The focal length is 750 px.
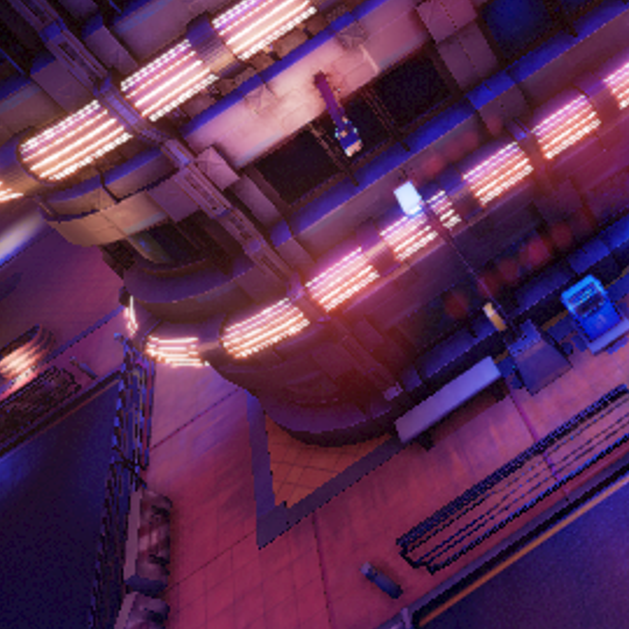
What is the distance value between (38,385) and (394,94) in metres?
19.1

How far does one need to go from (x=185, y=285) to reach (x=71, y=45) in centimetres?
522

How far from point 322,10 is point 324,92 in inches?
49.6

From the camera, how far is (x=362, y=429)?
17337 mm

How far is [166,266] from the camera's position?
15.8 metres

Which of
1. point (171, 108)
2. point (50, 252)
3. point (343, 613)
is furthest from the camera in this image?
point (50, 252)

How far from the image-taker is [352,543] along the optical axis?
16027 mm

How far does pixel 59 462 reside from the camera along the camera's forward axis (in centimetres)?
2604

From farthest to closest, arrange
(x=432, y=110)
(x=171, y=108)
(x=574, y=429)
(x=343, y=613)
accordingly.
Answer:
(x=343, y=613) → (x=432, y=110) → (x=574, y=429) → (x=171, y=108)

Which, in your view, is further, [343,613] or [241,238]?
[343,613]

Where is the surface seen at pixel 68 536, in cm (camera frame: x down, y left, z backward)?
(566, 617, -2297)

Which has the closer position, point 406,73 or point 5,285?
point 406,73

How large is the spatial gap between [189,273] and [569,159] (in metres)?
7.83

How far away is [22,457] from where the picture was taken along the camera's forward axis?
27740mm

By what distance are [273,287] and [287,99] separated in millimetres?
3611

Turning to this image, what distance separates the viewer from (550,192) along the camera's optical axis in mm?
14102

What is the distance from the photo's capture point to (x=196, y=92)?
1184cm

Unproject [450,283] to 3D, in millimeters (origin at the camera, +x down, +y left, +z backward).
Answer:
(-688, -2871, -15326)

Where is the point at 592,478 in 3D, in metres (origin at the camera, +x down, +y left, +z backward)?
(2.93, -5.05, -13.26)

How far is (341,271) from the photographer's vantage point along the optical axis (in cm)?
1389

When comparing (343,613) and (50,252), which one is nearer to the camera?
(343,613)

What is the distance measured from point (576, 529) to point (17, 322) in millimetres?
28839

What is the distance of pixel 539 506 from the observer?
1366 centimetres
